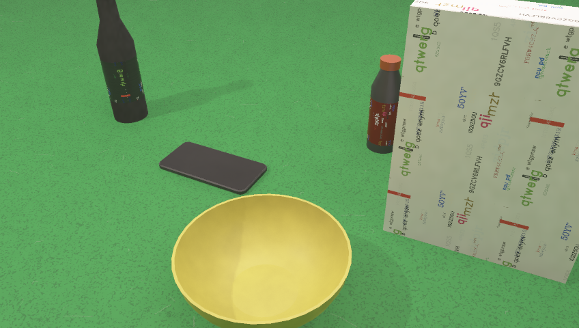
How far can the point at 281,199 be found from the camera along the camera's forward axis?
618mm

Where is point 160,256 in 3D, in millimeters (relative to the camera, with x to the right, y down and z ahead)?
(-160, 115, 630)

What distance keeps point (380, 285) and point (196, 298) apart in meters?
0.210

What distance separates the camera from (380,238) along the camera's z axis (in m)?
0.649

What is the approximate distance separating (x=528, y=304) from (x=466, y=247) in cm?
9.2

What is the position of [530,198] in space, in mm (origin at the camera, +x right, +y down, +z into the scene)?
(259, 37, 545)

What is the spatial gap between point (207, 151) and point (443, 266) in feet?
1.306

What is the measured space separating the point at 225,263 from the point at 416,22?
0.343 metres

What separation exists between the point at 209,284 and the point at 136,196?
22.0 cm

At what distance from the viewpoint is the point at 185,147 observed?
0.816 meters

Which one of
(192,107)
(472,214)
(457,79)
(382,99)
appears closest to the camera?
(457,79)

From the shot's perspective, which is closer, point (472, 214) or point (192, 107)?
point (472, 214)

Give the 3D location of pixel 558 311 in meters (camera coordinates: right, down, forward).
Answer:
(0.293, 0.160, 0.553)

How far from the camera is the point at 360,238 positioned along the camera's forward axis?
0.650m

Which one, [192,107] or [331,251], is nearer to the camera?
[331,251]

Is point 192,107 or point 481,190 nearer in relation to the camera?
point 481,190

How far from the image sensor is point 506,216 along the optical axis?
0.569 m

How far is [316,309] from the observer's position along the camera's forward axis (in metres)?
0.480

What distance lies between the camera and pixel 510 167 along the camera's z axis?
53.6cm

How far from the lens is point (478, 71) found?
496mm

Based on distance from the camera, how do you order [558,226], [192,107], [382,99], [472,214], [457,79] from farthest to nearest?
[192,107]
[382,99]
[472,214]
[558,226]
[457,79]

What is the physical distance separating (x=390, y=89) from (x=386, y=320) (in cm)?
34.4

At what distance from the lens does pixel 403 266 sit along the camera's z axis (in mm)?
609
